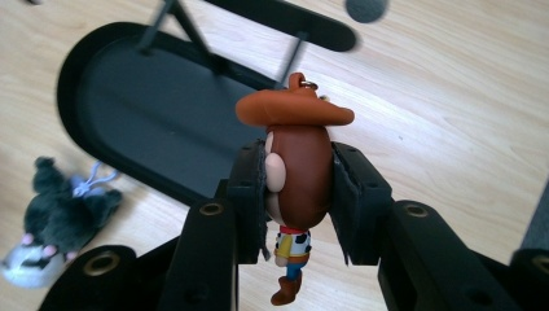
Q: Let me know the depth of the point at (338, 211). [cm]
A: 8.8 cm
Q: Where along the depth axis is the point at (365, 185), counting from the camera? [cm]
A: 7.2 cm
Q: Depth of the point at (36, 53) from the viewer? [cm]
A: 33.7 cm
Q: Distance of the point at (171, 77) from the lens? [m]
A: 0.322 m
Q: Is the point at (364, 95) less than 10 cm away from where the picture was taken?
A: no
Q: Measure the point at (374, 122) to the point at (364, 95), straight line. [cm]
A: 3.2 cm
